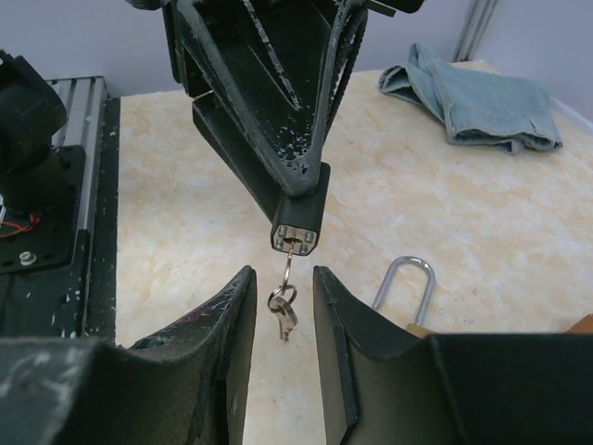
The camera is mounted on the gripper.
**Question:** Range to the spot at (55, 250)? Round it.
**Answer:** around 36 centimetres

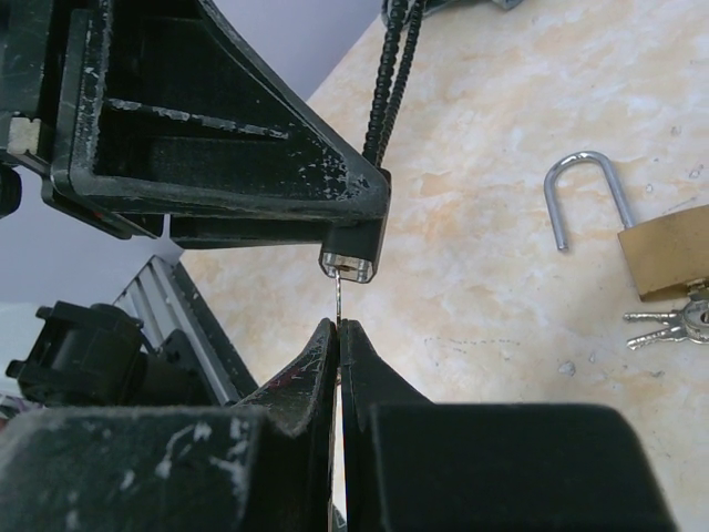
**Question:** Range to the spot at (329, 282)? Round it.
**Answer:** around 41 centimetres

